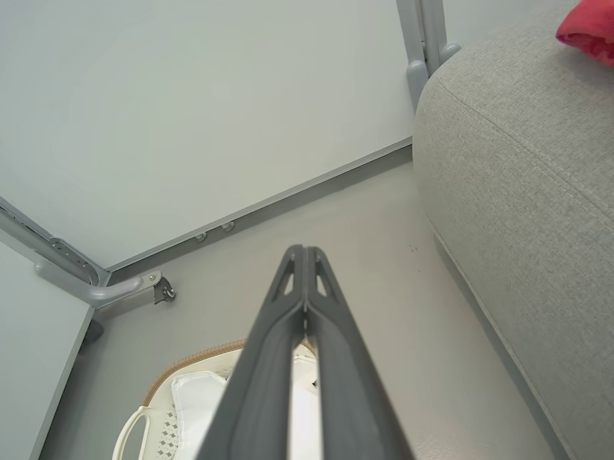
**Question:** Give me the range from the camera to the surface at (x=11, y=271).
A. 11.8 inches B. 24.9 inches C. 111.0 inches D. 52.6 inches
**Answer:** B

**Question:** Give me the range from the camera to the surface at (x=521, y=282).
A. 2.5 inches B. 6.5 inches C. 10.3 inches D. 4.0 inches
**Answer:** C

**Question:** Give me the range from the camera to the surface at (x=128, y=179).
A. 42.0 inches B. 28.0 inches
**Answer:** B

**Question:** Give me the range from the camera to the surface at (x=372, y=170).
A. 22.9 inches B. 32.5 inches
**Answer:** B

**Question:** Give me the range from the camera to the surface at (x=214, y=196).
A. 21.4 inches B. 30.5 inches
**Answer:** B

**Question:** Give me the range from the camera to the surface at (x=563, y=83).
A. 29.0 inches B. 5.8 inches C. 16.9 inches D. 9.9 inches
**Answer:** D

